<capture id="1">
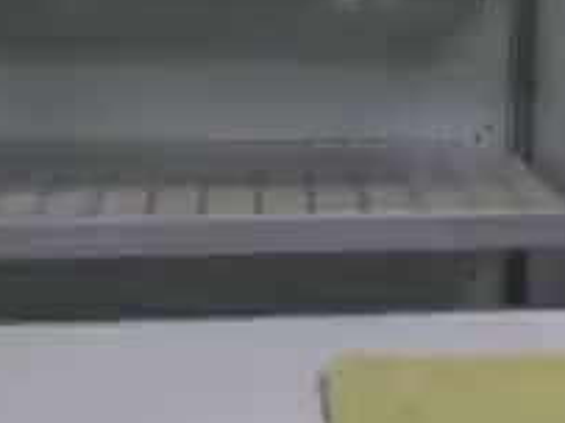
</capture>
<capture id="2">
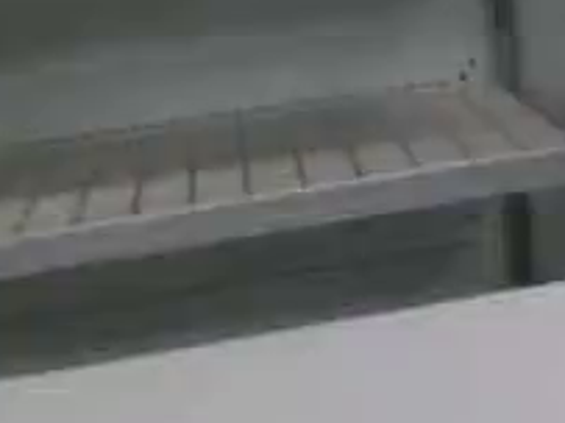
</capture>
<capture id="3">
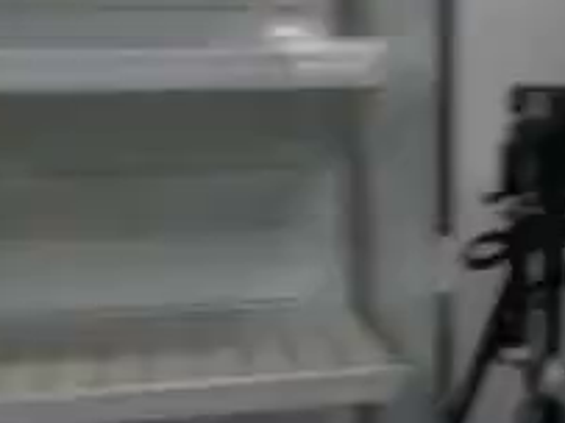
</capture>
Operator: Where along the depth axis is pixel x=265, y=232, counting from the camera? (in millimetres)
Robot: That's 1398 mm.
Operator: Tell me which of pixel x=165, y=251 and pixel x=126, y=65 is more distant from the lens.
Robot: The farther one is pixel x=165, y=251.
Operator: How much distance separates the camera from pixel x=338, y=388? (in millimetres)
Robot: It's about 1036 mm away.
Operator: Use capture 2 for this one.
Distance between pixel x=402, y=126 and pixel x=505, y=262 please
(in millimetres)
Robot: It comes to 338 mm.
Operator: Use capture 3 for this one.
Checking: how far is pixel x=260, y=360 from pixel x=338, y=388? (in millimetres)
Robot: 131 mm or so.
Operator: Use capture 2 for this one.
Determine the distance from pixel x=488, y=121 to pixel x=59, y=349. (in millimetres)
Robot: approx 662 mm
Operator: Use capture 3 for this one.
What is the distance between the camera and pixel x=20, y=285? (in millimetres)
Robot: Approximately 1369 mm.
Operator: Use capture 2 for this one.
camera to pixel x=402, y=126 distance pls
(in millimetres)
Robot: Its depth is about 1097 mm.
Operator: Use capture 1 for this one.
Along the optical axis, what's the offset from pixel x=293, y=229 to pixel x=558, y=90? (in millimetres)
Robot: Pixel x=558, y=90 is farther by 203 mm.
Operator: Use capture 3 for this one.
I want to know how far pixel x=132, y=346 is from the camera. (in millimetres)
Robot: That's 1212 mm.
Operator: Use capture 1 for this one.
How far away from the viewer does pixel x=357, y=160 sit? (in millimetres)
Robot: 1204 mm from the camera.
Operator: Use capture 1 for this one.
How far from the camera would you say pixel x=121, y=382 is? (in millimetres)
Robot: The camera is 431 mm from pixel x=121, y=382.
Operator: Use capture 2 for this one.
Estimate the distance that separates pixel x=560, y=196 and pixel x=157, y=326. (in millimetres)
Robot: Approximately 616 mm.
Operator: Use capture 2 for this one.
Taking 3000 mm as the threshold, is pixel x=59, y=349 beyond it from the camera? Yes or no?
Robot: no
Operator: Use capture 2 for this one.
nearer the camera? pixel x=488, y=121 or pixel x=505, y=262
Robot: Pixel x=488, y=121, it seems.
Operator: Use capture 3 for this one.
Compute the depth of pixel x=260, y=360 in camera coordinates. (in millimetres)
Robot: It's about 1129 mm away.
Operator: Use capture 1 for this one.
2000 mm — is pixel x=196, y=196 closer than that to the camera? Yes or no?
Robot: yes
